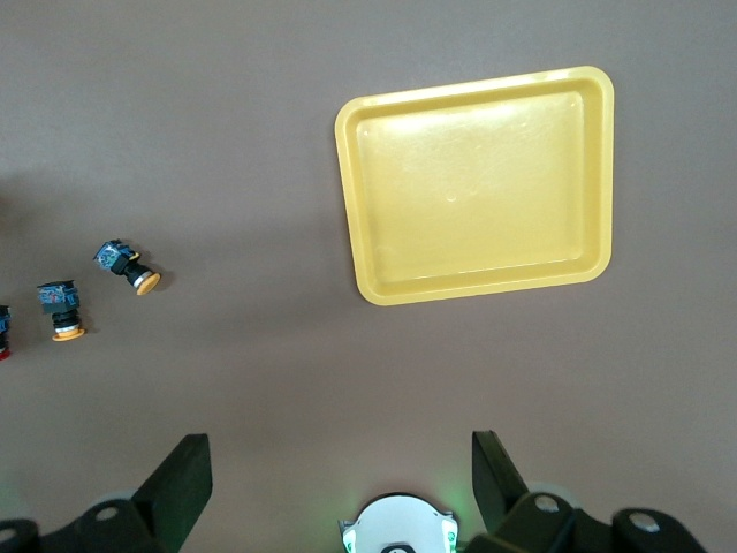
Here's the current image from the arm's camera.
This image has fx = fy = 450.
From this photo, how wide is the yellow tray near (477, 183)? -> Looks like 32.9 centimetres.
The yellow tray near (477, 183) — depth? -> I'd say 57.6 centimetres.
